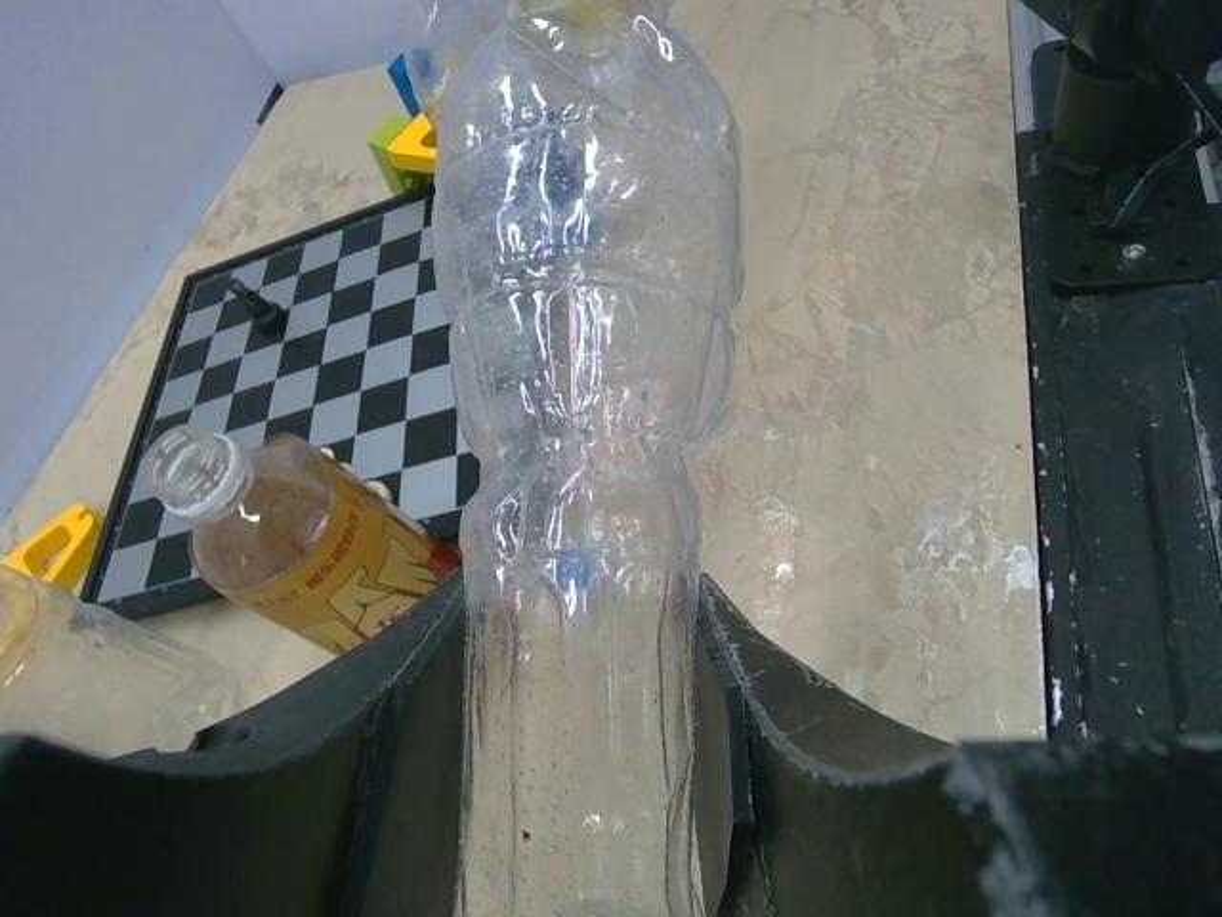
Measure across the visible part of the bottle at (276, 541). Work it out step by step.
Physical span: about 5.9 cm
Endpoints: (234, 598), (336, 464)
Apparent span = sqrt((336 - 234)^2 + (598 - 464)^2) = 168 px
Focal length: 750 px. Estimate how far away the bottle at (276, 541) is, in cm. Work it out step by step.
Depth = focal length * physical span / apparent span = 750 * 5.9 / 168 = 26.3 cm
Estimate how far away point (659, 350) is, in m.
0.11
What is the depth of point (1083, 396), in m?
0.34
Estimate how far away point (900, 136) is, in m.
0.47
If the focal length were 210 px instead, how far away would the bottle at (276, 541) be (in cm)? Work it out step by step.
Depth = focal length * physical span / apparent span = 210 * 5.9 / 168 = 7.4 cm
